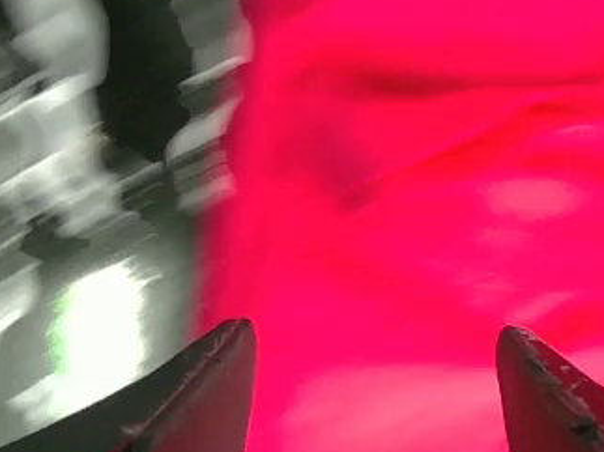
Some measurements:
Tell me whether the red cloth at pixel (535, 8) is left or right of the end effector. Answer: Going by the photo, right.
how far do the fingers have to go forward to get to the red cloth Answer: 4.6in forward.
